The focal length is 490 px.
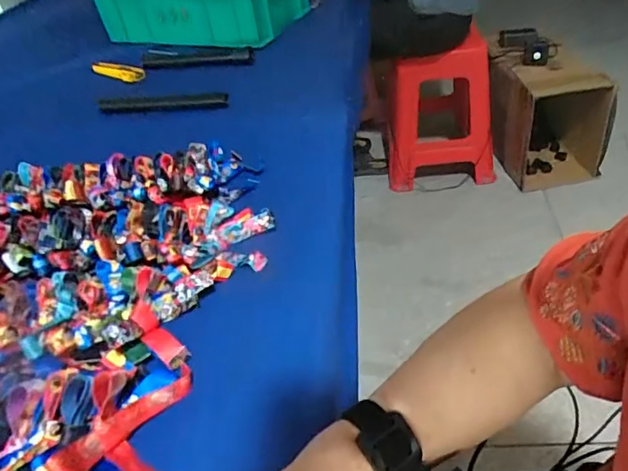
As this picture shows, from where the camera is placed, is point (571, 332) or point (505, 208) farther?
point (505, 208)

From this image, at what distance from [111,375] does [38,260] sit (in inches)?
8.23

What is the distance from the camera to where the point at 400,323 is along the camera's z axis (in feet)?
4.324

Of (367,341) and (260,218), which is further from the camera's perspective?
(367,341)

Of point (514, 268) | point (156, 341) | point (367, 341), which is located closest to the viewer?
point (156, 341)

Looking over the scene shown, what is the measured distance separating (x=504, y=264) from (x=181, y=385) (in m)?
1.305

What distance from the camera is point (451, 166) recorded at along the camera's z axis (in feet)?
5.865

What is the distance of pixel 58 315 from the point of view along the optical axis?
0.517m

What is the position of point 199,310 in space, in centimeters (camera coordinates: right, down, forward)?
(-11.3, 7.7, 53.1)

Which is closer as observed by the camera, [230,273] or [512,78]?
[230,273]

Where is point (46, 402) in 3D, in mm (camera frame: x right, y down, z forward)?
(-206, 131, 428)

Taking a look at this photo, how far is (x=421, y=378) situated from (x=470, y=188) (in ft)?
5.042

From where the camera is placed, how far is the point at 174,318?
20.53 inches

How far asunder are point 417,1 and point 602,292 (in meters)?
1.413

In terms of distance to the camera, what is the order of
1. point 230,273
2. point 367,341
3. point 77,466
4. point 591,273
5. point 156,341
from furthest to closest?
point 367,341 > point 230,273 > point 156,341 > point 77,466 > point 591,273

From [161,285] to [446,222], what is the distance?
122.5 cm

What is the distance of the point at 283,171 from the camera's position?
4.991 feet

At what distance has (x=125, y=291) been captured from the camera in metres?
0.516

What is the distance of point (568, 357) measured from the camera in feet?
1.071

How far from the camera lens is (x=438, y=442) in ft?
1.093

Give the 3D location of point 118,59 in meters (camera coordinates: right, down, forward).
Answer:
(-0.392, -0.362, 1.071)

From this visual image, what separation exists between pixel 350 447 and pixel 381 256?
1204 millimetres

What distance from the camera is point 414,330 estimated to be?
1.307 meters
